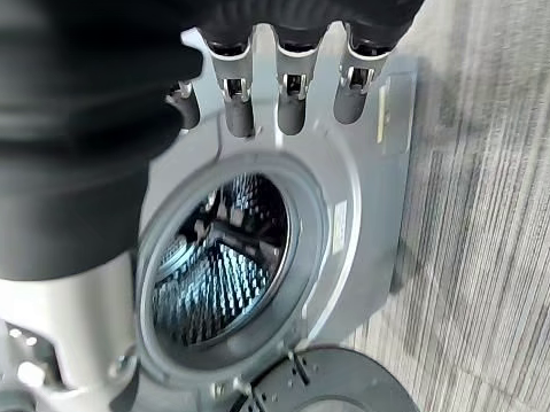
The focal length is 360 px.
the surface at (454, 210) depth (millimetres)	660
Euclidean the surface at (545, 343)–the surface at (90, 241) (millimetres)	770
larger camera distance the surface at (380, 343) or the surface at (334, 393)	surface at (380, 343)
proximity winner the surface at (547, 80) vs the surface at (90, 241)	surface at (90, 241)
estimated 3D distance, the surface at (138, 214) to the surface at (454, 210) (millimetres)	685
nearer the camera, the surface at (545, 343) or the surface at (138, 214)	surface at (138, 214)
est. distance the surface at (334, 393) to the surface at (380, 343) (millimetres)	340
